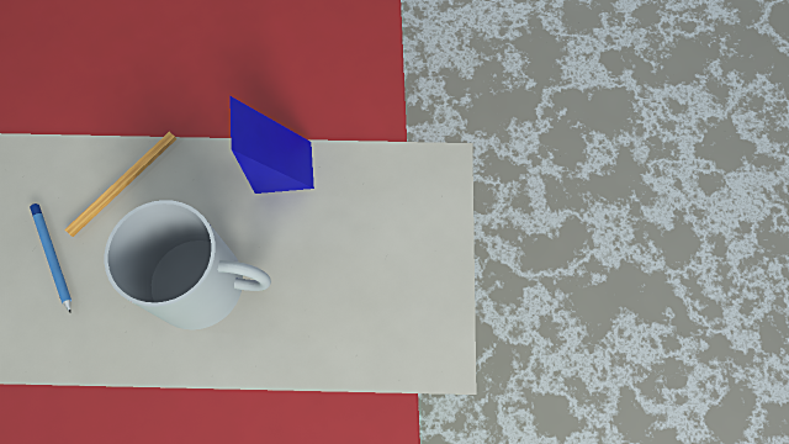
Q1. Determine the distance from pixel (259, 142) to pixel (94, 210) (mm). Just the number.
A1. 186

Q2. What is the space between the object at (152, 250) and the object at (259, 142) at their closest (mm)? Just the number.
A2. 59

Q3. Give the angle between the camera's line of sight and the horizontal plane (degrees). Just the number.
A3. 72

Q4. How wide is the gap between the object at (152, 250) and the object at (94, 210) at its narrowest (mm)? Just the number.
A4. 79

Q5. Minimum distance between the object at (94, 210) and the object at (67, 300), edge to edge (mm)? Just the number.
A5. 15

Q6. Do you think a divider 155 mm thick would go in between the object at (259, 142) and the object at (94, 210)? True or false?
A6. False

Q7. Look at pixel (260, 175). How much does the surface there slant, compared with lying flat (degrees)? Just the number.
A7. 90

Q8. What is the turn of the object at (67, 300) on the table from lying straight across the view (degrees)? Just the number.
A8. 64

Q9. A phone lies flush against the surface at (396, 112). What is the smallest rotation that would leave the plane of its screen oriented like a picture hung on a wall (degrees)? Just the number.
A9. 90

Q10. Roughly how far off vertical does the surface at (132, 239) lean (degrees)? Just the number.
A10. 0

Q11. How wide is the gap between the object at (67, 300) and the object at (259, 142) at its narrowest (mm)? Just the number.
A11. 193

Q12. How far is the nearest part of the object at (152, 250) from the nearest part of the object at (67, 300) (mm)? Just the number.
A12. 71

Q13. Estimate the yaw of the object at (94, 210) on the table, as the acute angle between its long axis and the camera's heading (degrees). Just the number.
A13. 41

